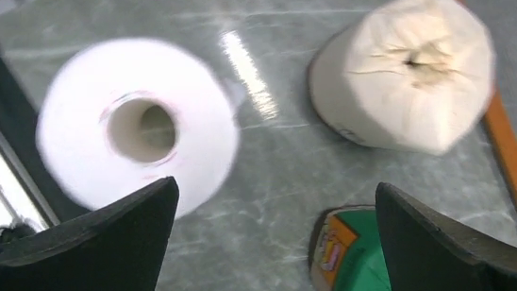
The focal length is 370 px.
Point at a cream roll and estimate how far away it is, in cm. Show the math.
Location: (404, 72)
Opposite edges: (356, 25), (465, 134)
Size in pixels = sqrt((465 - 356)**2 + (134 - 25)**2) = 154 px
True size ~ 11.2 cm
Depth = focal length * true size / size in pixels = 370 * 11.2 / 154 = 26.9 cm
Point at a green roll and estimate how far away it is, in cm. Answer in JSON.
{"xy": [361, 289], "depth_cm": 26.3}
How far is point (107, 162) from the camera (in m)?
0.21
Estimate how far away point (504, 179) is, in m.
0.41
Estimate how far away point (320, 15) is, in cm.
35.3
